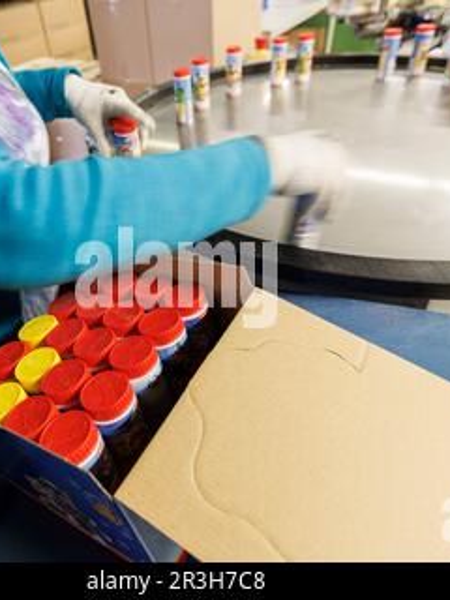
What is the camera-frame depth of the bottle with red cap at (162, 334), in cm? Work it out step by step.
Edges: (145, 313), (178, 350)
Actual size parallel to the image plane ≈ 6.2 cm
Size in the image = √((178 - 145)² + (350 - 313)²) = 50 px
Focal length ≈ 440 px
Depth = focal length × actual size / size in the image = 440 × 6.2 / 50 = 54.6 cm
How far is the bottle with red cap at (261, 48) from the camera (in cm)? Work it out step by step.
Edges: (262, 35), (261, 60)
Actual size parallel to the image plane ≈ 9.8 cm
Size in the image = √((262 - 261)² + (60 - 35)²) = 25 px
Depth = focal length × actual size / size in the image = 440 × 9.8 / 25 = 172.5 cm
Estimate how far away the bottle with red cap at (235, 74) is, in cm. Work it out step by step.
Edges: (234, 45), (234, 96)
Actual size parallel to the image plane ≈ 15.7 cm
Size in the image = 96 - 45 = 51 px
Depth = focal length × actual size / size in the image = 440 × 15.7 / 51 = 135.5 cm
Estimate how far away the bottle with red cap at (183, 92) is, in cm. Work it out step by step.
Edges: (181, 67), (185, 125)
Actual size parallel to the image plane ≈ 15.6 cm
Size in the image = √((185 - 181)² + (125 - 67)²) = 58 px
Depth = focal length × actual size / size in the image = 440 × 15.6 / 58 = 118.3 cm
